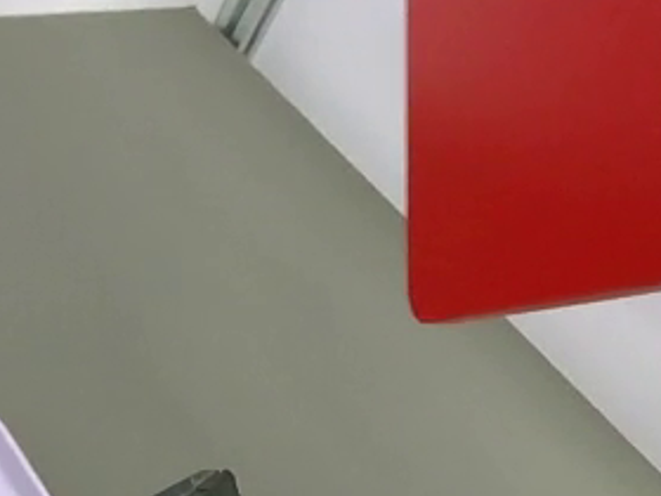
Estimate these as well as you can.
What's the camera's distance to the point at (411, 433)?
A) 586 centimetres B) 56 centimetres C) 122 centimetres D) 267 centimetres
B
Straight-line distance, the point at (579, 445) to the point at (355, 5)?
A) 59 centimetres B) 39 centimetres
B
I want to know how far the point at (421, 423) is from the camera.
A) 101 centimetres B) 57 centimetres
B
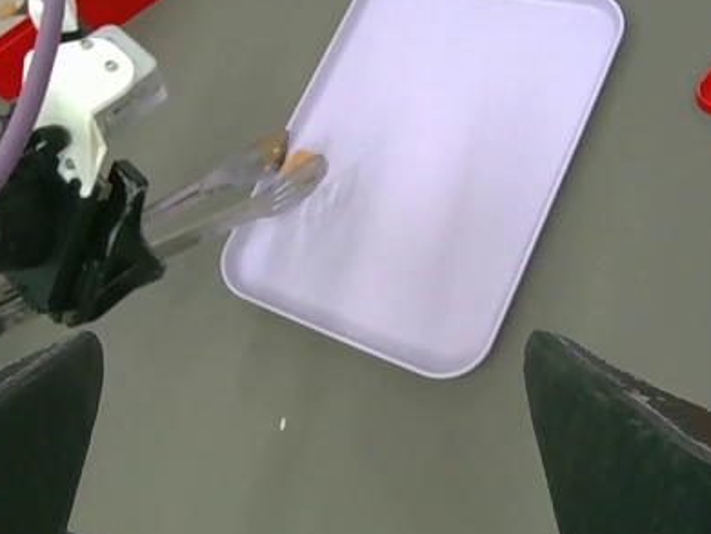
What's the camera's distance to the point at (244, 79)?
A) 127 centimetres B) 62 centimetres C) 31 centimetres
B
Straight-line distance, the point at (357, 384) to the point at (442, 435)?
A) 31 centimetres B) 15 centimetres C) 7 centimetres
C
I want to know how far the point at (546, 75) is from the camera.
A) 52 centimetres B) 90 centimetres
A
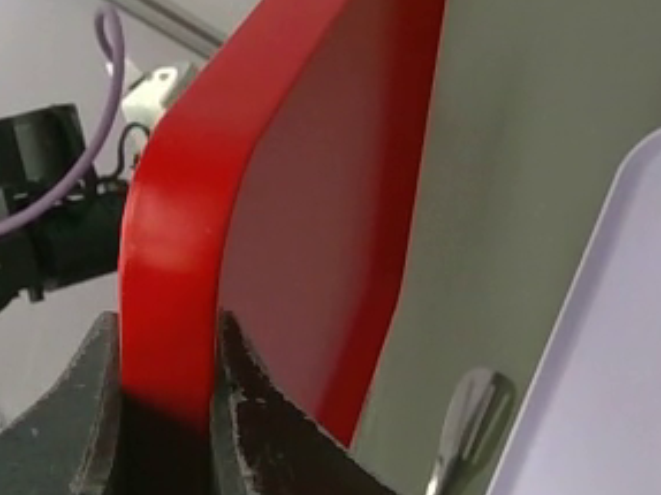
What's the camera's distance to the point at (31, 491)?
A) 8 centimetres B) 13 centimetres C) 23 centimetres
A
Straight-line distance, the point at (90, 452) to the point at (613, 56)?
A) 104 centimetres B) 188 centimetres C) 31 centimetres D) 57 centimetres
D
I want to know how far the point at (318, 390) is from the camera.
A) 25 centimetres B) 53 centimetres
A
